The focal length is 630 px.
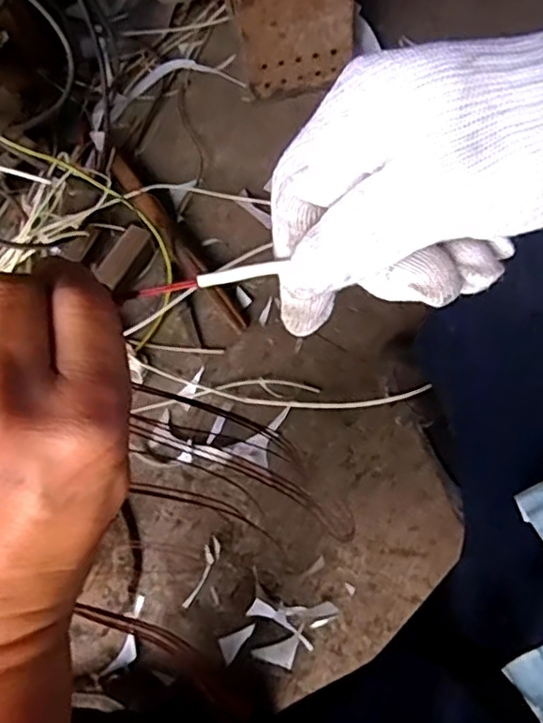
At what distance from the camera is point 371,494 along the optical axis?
86.1cm

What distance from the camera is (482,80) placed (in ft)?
0.593

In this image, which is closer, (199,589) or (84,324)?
(84,324)

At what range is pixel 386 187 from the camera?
197 millimetres

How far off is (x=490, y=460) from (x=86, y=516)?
1.212 ft

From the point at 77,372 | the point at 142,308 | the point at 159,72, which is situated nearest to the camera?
the point at 77,372

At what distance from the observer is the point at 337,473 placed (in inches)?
34.47

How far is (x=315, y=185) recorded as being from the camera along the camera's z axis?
0.709ft

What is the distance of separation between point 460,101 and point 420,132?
0.56 inches

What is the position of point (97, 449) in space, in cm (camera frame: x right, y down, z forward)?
(-5.1, 2.6, 19.4)

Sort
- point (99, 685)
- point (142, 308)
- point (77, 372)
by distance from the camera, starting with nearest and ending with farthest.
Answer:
point (77, 372)
point (99, 685)
point (142, 308)

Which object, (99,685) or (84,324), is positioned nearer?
(84,324)

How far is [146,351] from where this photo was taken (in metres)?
0.966

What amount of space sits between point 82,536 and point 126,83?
1.149m

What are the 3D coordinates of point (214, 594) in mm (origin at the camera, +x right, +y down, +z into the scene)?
(-72, 301, 847)

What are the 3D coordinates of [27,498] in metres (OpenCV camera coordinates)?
(-0.070, 0.039, 0.192)

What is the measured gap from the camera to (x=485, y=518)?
48.6cm

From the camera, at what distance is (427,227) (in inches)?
7.88

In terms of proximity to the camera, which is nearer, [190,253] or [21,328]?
[21,328]

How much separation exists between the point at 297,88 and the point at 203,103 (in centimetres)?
17.3

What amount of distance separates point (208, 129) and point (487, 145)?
1.003 m

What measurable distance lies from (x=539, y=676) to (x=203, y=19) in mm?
1170

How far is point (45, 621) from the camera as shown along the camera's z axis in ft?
0.696
